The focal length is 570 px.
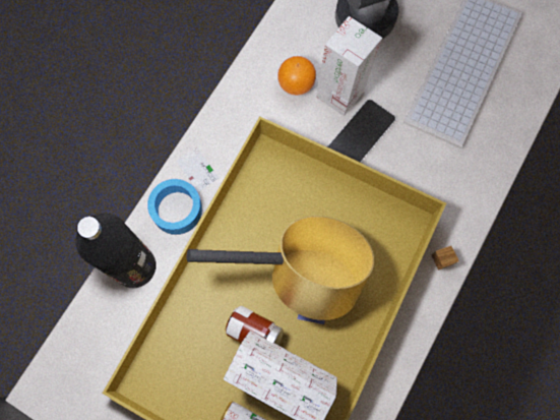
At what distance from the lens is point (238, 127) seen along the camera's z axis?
1.221m

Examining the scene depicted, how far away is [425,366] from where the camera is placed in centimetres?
176.6

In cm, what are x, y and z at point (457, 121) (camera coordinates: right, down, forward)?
(37.0, -18.5, 121.8)

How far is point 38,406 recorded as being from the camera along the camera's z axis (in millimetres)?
1053

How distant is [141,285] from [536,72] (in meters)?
0.950

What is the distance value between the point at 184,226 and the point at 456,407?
109.8 centimetres

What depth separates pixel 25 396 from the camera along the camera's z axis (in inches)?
41.62

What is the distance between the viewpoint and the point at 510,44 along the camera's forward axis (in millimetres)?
1290

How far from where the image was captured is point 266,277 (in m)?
1.129

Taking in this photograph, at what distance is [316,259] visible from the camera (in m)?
1.123

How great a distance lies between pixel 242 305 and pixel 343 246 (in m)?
0.226

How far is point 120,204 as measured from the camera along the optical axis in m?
1.889

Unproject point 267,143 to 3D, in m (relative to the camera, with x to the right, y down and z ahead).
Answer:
(-0.026, -0.139, 1.209)

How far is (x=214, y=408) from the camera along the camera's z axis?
3.469ft

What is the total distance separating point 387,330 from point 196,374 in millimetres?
364

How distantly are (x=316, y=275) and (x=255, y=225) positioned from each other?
16.3 cm

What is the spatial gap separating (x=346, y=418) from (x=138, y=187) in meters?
1.172

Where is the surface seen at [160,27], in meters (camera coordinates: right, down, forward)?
(-0.442, -0.669, 2.082)
